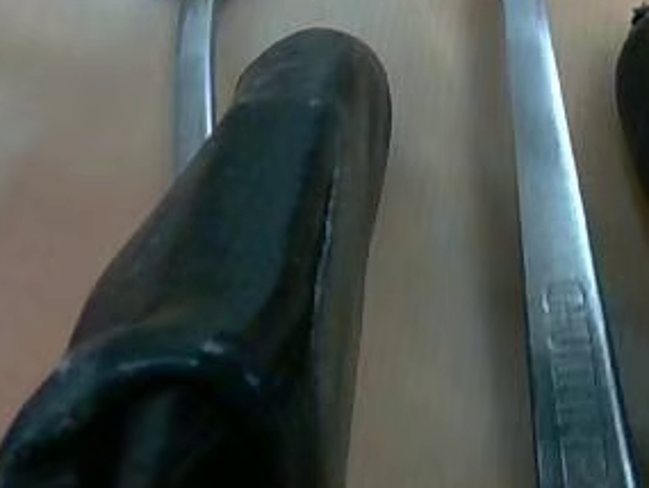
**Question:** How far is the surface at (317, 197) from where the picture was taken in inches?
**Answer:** 2.7

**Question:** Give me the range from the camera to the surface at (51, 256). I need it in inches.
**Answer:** 4.6

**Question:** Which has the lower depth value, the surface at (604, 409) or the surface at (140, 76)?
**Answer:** surface at (604, 409)

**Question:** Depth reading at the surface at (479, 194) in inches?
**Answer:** 4.0

